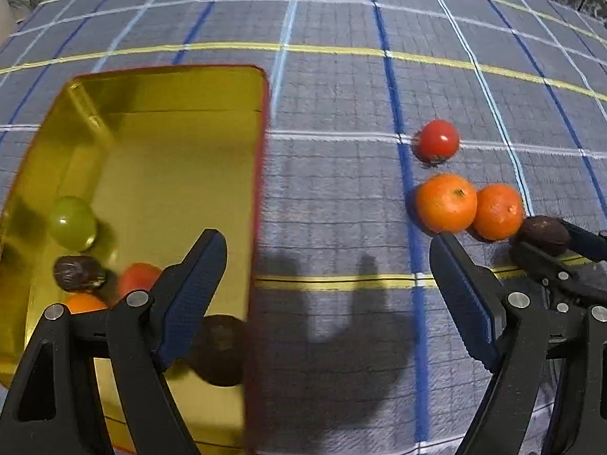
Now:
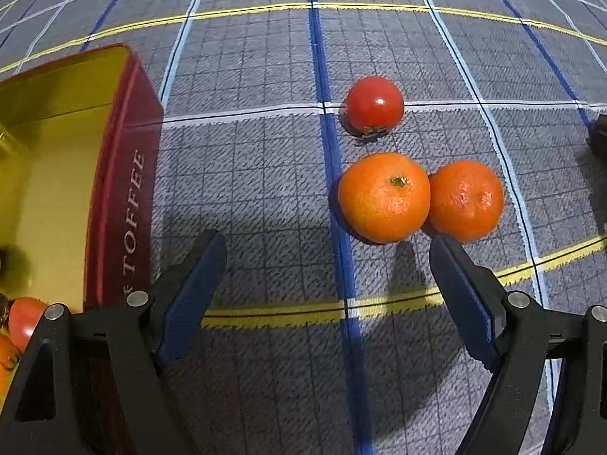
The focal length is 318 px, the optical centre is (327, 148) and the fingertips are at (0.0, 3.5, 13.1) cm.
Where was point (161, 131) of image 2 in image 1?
[271, 140]
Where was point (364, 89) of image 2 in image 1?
[433, 128]
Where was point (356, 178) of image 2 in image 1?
[432, 188]
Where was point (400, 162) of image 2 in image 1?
[461, 180]
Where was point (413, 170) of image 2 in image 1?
[468, 186]
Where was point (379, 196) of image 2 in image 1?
[447, 201]
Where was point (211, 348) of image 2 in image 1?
[320, 305]
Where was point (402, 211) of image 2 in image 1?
[461, 212]
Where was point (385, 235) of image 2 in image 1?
[448, 228]
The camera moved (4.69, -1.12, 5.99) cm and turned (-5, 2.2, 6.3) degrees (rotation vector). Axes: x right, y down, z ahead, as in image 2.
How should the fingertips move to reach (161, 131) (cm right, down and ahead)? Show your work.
Match in image 1: (271, 140)
Lens distortion: too large to triangulate
Estimated depth ≈ 16.9 cm
Right of the camera ≈ -9.7 cm
Down from the camera ≈ -1.0 cm
From the fingertips = (right, down, depth) - fingertips = (-9.7, -1.0, 16.9) - (0.0, 3.5, 13.1) = (-9.7, -4.5, 3.8) cm
Between the fingers? no
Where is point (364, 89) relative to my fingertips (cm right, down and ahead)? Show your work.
Match in image 1: (433, 128)
Lens distortion: too large to triangulate
Estimated depth ≈ 15.7 cm
Right of the camera = (x - centre x) * depth / focal length = (364 - 327) * 15.7 / 318 = 1.8 cm
Down from the camera = (y - centre y) * depth / focal length = (89 - 148) * 15.7 / 318 = -2.9 cm
From the fingertips = (right, down, depth) - fingertips = (1.8, -2.9, 15.7) - (0.0, 3.5, 13.1) = (1.8, -6.4, 2.6) cm
Between the fingers? no
